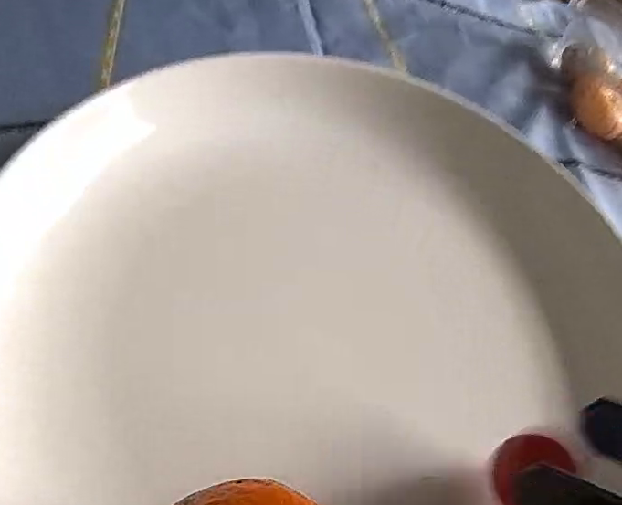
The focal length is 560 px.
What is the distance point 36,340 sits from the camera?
0.480 feet

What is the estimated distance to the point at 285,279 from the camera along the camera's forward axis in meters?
0.192

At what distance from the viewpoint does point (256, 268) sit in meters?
0.192

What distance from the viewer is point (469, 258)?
223 mm

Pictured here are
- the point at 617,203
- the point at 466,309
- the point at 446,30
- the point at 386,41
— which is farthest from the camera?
the point at 446,30

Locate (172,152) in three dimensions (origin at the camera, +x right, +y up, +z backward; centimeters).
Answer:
(-5.0, 3.8, -20.3)

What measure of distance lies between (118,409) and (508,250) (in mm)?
167

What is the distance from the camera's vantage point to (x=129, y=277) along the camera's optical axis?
6.89 inches

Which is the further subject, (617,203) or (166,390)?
(617,203)

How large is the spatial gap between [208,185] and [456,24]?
0.261m

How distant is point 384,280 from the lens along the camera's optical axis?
20.4cm

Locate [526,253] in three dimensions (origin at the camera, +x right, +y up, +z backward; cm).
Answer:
(9.2, 0.3, -22.9)

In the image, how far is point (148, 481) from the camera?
0.452 feet

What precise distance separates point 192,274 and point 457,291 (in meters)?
0.099

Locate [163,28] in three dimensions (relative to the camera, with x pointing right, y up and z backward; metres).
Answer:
(-0.075, 0.126, -0.284)

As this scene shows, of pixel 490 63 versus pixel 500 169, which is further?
pixel 490 63

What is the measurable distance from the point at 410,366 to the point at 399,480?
40 mm

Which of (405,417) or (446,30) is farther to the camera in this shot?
(446,30)

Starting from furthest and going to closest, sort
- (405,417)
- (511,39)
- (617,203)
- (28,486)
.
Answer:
(511,39) → (617,203) → (405,417) → (28,486)

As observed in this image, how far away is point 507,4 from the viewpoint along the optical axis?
42.9 centimetres

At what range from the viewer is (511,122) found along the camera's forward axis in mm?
309

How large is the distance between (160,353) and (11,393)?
0.155 feet

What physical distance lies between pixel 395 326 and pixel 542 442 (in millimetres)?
65
